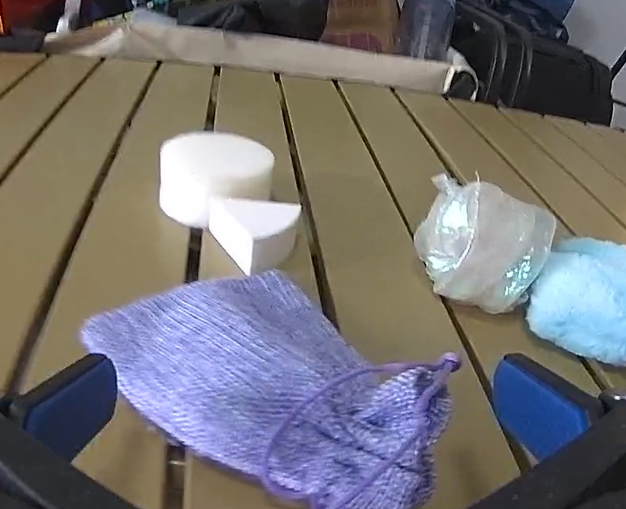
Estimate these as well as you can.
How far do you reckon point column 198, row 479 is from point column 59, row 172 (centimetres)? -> ~23.0 cm
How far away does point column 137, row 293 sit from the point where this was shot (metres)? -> 0.247 m, roughly.
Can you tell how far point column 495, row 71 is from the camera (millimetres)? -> 609 mm.
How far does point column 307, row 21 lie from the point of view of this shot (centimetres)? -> 62.3 cm from the camera.
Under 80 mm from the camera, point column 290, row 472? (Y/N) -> N
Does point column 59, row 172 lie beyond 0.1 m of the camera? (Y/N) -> Y
